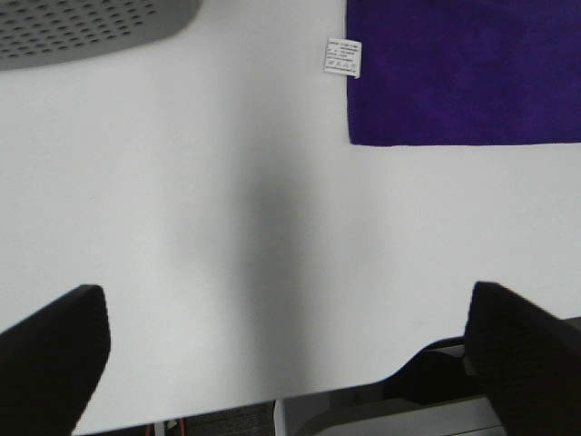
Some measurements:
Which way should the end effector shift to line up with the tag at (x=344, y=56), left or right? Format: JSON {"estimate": "right"}
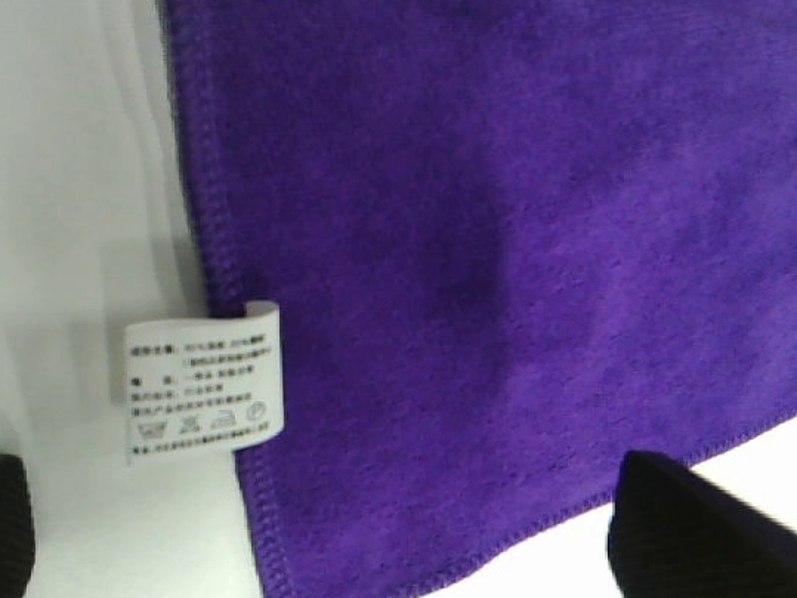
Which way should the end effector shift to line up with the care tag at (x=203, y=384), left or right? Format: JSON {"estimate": "left"}
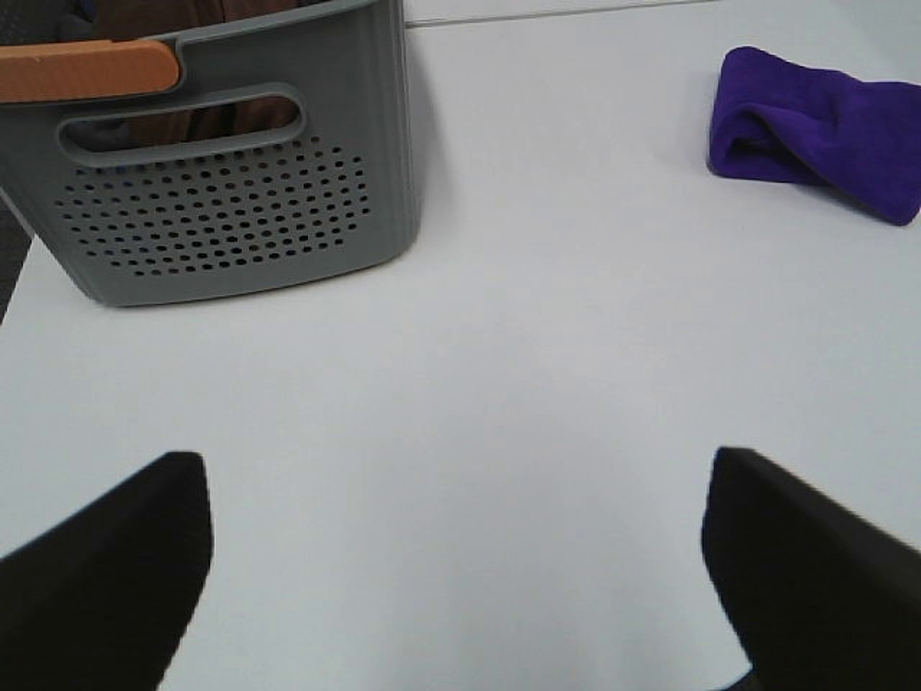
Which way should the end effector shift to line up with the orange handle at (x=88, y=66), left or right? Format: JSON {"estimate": "left"}
